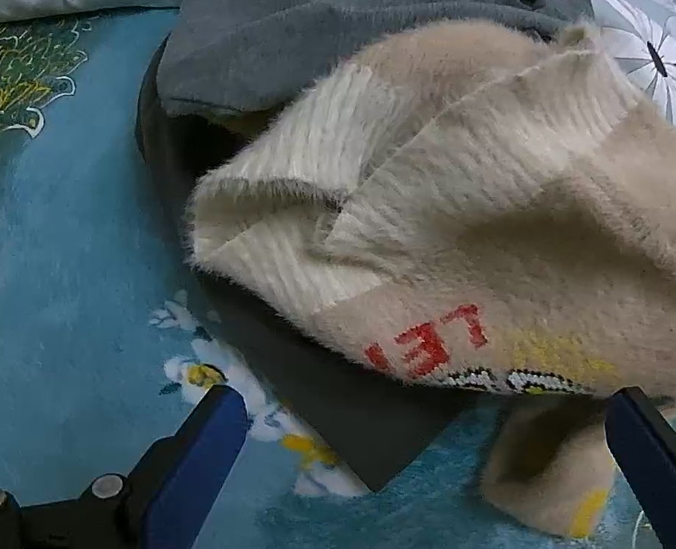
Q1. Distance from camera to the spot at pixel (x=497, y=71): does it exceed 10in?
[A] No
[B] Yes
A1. A

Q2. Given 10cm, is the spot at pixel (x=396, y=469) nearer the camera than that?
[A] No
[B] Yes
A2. A

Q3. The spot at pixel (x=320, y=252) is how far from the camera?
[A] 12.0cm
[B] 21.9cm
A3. B

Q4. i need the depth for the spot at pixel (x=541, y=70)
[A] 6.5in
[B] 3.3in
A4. A

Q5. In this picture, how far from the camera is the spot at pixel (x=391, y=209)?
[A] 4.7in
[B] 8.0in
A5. B

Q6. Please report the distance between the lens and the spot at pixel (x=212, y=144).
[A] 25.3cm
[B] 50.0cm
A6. A

